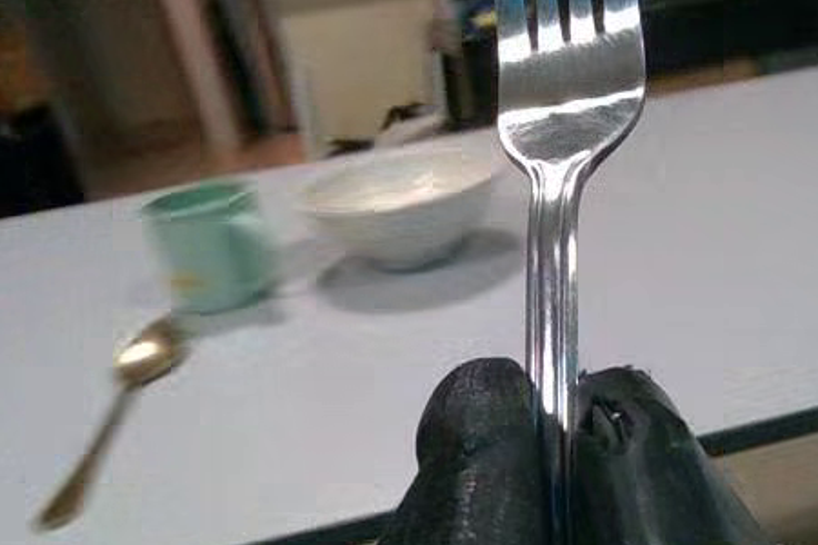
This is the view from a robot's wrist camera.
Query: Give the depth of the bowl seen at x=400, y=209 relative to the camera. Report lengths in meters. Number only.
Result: 0.488
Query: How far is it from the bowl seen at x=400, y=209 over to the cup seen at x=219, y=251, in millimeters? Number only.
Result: 131
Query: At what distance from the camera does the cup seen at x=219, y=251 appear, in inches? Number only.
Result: 20.0
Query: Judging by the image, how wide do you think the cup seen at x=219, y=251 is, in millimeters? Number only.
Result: 71
